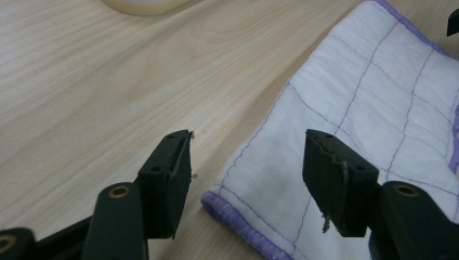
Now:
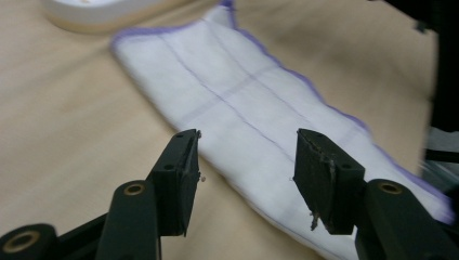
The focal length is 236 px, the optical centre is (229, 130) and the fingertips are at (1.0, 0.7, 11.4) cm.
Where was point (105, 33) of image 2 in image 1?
[162, 13]
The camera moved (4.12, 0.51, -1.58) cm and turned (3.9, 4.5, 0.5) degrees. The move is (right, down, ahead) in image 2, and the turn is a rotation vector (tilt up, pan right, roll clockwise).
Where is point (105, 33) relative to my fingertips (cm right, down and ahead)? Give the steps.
Match in image 1: (162, 13)
Lens distortion: small
Corrected for the turn = (162, 13) rotated by (-3.9, -4.5, -0.5) degrees = (143, 30)
Shift in x = 143 - 105 = 38 px
Pixels from centre = 143 - 229 = -86 px
Depth = (focal length * move right - pixels from centre * move ahead) / shift = (236 * 4.12 - (-86) * (-1.58)) / 38 = (972.32 - 135.88) / 38 = 836.44 / 38 = 22.0 cm
Right of the camera ≈ -11.7 cm
Down from the camera ≈ -9.2 cm
From the fingertips = (right, down, depth) - fingertips = (-11.7, -9.2, 22.0) - (1.0, 0.7, 11.4) = (-12.7, -9.9, 10.6) cm
Between the fingers? no
